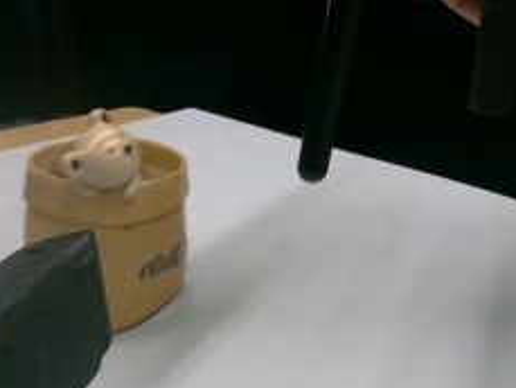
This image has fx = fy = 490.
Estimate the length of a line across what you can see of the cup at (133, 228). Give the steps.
Real size ≈ 9.5 cm
Endpoints: (50, 145), (183, 278)
Size in the image = √((183 − 50)² + (278 − 145)²) = 188 px
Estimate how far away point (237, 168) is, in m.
0.496
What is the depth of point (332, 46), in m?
0.168
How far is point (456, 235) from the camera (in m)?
0.439
